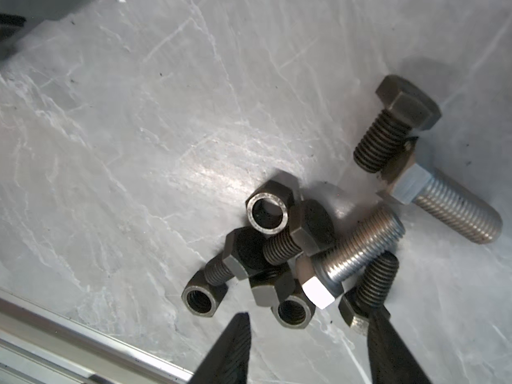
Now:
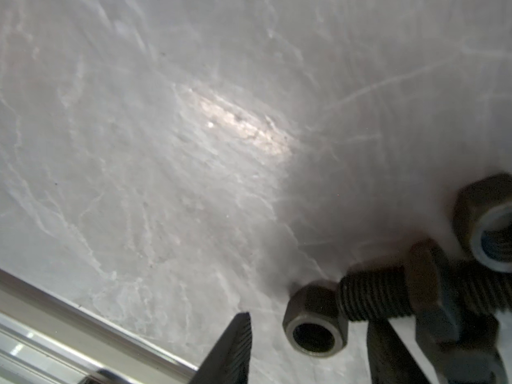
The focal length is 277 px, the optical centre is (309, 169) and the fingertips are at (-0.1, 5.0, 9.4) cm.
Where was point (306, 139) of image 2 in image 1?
[171, 179]
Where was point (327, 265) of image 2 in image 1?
[205, 254]
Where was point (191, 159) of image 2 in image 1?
[118, 200]
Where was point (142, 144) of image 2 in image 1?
[92, 196]
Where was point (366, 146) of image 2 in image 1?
[200, 178]
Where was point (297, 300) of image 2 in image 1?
[191, 280]
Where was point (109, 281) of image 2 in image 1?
[86, 294]
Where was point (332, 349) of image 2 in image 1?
[211, 308]
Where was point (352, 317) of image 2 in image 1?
[212, 282]
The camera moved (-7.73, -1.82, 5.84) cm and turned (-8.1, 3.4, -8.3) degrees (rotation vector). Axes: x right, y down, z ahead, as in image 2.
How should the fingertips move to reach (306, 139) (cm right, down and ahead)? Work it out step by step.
Match in image 1: (171, 179)
Lens distortion: small
Corrected for the turn = (171, 179) rotated by (8.1, -3.4, 8.3) degrees = (151, 117)
Shift in x = 151 - 306 = -155 px
Pixels from centre = 151 - 309 = -158 px
Depth = (focal length * move right - pixels from centre * move ahead) / shift = (277 * (-7.73) - (-158) * 5.84) / (-155) = (-2141.21 - (-922.72)) / (-155) = -1218.49 / (-155) = 7.9 cm
Right of the camera = (x - centre x) * depth / focal length = (306 - 309) * 7.9 / 277 = -0.1 cm
Down from the camera = (y - centre y) * depth / focal length = (139 - 169) * 7.9 / 277 = -0.9 cm
From the fingertips = (right, down, depth) - fingertips = (-0.1, -0.9, 7.9) - (-0.1, 5.0, 9.4) = (0.0, -5.9, -1.5) cm
Is that point where the fingertips would close? no
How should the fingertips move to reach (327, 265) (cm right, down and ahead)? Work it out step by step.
Match in image 1: (205, 254)
Lens distortion: small
Corrected for the turn = (205, 254) rotated by (8.1, -3.4, 8.3) degrees = (181, 198)
Shift in x = 181 - 327 = -146 px
Pixels from centre = 181 - 309 = -128 px
Depth = (focal length * move right - pixels from centre * move ahead) / shift = (277 * (-7.73) - (-128) * 5.84) / (-146) = (-2141.21 - (-747.52)) / (-146) = -1393.69 / (-146) = 9.5 cm
Right of the camera ~ 0.6 cm
Down from the camera ~ 3.1 cm
From the fingertips = (right, down, depth) - fingertips = (0.6, 3.1, 9.5) - (-0.1, 5.0, 9.4) = (0.7, -1.9, 0.1) cm
Is that point where the fingertips would close? maybe
